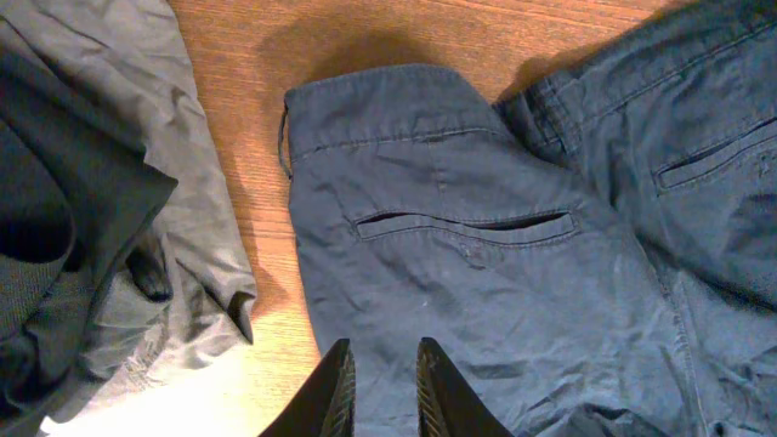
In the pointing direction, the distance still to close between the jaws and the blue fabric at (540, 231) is 13 centimetres.
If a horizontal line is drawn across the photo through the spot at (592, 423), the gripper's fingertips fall above it.
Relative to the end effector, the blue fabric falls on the right.
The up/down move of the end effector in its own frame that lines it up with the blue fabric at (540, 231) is 3 centimetres down.
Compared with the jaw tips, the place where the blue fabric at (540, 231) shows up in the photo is higher.
